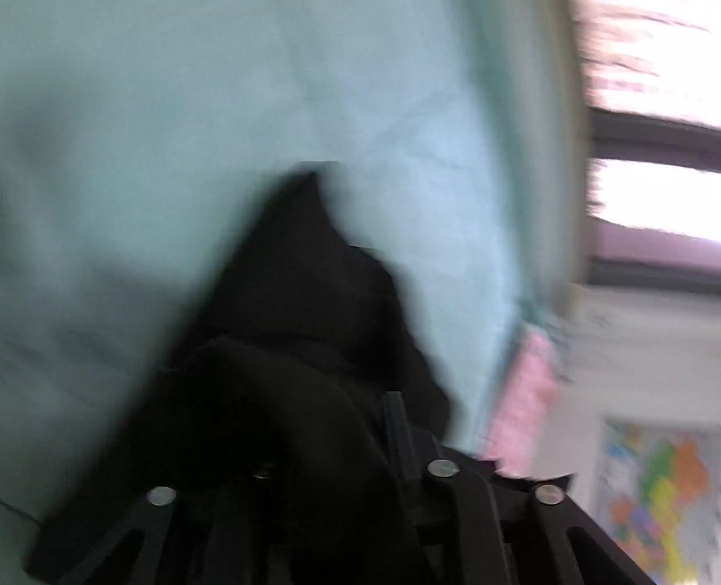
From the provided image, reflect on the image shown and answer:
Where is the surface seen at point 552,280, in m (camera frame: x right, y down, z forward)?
(0.648, -0.046, 1.053)

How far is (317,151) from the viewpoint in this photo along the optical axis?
0.826 ft

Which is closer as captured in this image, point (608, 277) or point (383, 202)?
point (383, 202)

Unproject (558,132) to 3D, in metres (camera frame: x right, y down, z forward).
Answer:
(0.487, -0.402, 0.698)

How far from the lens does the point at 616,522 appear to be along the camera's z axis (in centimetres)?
76.5

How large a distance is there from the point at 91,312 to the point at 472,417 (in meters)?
0.804

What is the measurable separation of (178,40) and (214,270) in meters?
0.140

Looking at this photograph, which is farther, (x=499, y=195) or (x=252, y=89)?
(x=499, y=195)

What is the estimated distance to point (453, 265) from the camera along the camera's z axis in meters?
0.536

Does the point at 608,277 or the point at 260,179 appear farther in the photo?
the point at 608,277

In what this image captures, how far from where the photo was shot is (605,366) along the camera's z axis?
1038mm

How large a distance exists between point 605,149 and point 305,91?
93.4 centimetres

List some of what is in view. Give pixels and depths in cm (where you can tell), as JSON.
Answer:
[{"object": "window", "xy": [692, 129]}, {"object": "wall map", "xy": [663, 506]}, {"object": "black jacket", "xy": [309, 320]}, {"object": "pale green quilt", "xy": [140, 95], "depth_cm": 13.0}, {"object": "pink pillow", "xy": [528, 393], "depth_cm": 91.0}]

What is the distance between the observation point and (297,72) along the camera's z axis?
22.1 centimetres

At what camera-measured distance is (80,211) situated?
11.6 centimetres

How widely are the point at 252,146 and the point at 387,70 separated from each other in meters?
0.214

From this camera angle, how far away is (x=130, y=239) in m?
0.139

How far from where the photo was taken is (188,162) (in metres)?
0.161
